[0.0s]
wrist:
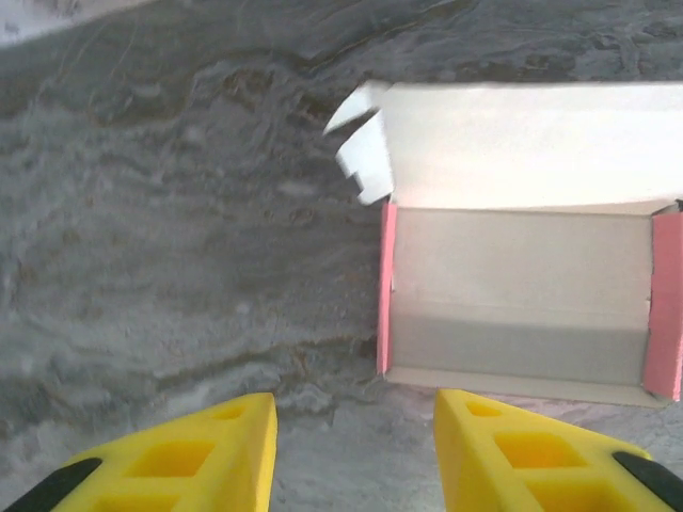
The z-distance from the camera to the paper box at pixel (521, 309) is 33.0cm.
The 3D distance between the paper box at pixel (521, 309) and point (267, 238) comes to 21.7cm.
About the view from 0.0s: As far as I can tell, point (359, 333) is 34.2cm from the camera.
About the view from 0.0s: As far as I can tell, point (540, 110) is 18.9cm from the camera.
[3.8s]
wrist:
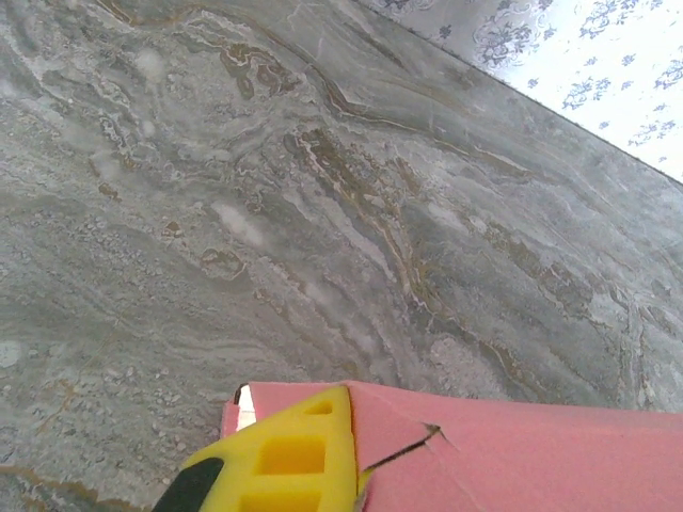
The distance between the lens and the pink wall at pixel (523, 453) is 5.1cm.
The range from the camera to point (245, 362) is 20.2cm.
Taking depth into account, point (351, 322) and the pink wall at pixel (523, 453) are 18.8cm apart.
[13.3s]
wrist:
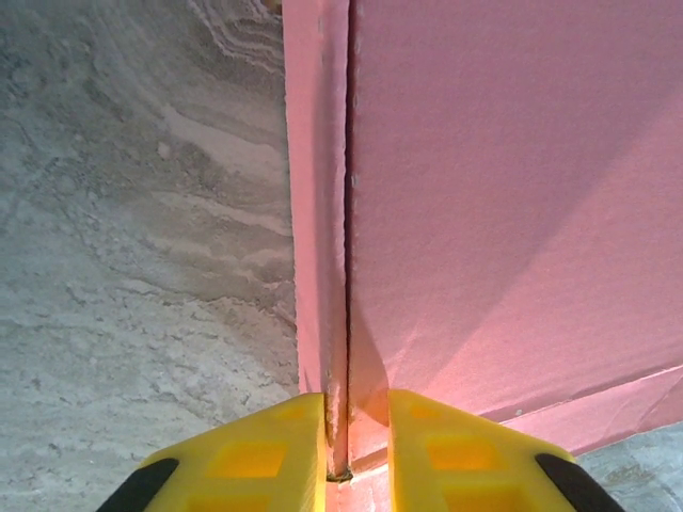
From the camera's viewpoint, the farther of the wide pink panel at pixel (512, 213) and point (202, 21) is the wide pink panel at pixel (512, 213).
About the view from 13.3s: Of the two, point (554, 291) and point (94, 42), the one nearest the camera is point (94, 42).
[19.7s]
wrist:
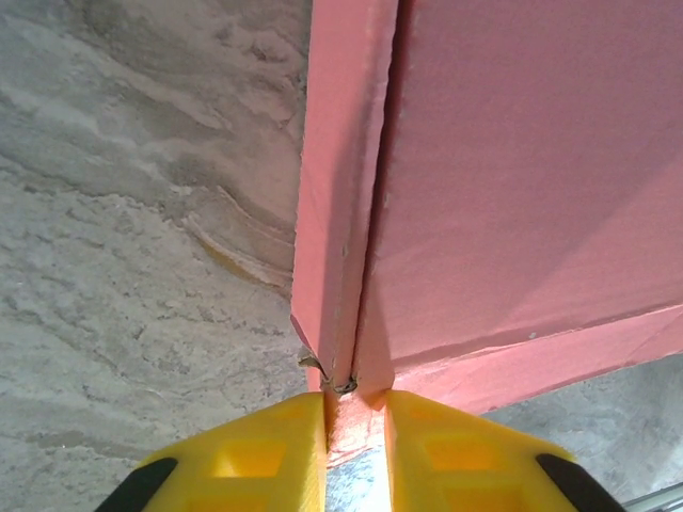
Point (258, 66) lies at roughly 7.7cm from the camera.
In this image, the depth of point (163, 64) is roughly 7.1cm.
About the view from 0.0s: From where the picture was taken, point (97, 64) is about 40.9cm away.
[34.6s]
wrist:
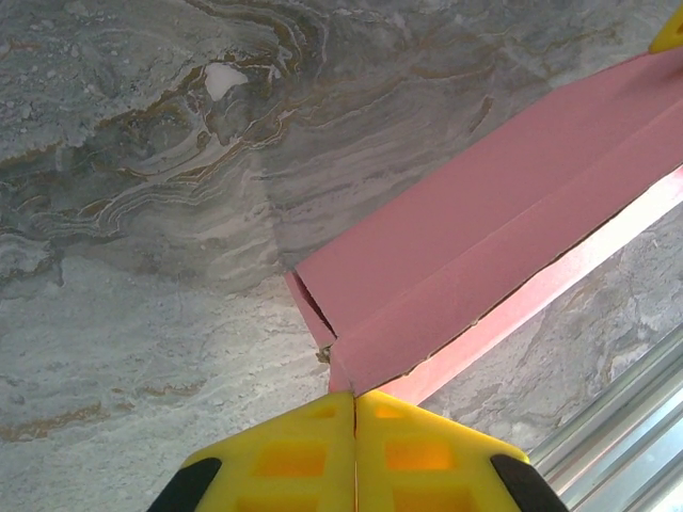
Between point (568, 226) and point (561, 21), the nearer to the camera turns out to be point (568, 226).
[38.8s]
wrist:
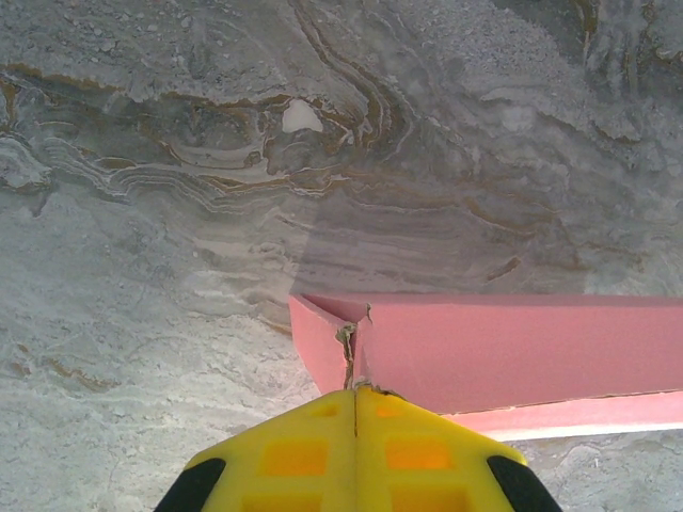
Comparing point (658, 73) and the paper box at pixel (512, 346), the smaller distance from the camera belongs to the paper box at pixel (512, 346).
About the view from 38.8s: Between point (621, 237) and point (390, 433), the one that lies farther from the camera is point (621, 237).
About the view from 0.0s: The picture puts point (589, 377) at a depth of 32.4cm.
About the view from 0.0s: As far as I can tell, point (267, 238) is 36.3cm from the camera.
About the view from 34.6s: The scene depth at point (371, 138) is 23.8cm.
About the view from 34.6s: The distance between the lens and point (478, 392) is 26.0cm.
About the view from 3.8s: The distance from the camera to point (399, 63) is 36.2cm.
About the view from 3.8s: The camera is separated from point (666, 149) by 51.5cm.
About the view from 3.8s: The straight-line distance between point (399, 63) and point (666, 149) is 38.5cm.
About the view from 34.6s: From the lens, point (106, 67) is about 21.1cm away.
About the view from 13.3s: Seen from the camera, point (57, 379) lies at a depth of 9.3cm.
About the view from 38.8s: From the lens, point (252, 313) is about 21.9cm away.
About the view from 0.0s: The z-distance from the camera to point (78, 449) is 31.8cm.
